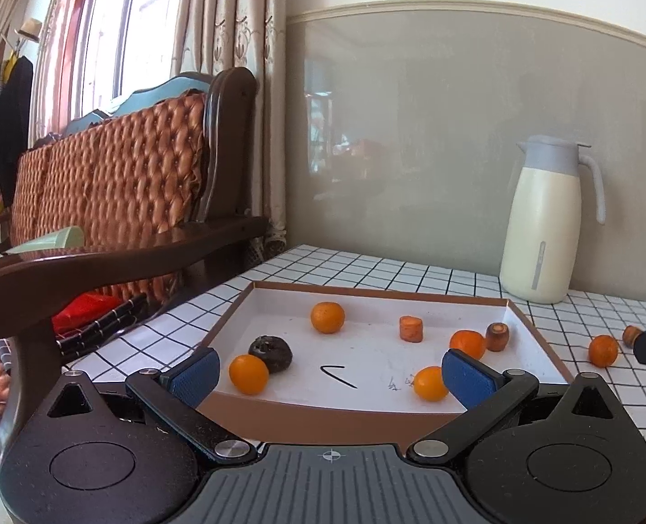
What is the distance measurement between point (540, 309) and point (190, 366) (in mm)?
525

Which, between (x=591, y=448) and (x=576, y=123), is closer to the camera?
(x=591, y=448)

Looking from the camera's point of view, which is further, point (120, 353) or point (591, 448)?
point (120, 353)

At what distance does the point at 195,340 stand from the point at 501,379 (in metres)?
0.345

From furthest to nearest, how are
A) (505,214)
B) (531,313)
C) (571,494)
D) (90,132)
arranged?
(90,132) → (505,214) → (531,313) → (571,494)

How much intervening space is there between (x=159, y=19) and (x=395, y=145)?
1174 millimetres

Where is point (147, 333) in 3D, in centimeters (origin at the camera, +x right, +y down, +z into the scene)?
(-21.4, 8.5, 36.8)

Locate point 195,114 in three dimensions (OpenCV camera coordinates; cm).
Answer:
(-26.9, -31.1, 63.1)

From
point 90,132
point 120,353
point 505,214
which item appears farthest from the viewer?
point 90,132

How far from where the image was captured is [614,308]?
0.438m

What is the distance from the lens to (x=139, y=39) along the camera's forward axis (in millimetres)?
1060

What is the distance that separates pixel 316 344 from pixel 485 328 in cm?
21.5

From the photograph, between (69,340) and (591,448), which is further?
(69,340)

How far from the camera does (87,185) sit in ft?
2.733

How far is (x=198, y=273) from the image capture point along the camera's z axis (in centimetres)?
62.1

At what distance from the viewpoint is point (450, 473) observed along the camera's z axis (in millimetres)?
51

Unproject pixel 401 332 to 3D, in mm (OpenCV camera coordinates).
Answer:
(90, 82, 378)

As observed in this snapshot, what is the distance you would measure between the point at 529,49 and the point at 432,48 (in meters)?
0.201

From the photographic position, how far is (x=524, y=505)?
3.8 cm

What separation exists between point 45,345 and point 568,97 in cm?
94.1

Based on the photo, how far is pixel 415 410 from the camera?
0.266 m

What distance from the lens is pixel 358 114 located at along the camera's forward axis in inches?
26.28

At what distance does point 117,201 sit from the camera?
0.731 metres
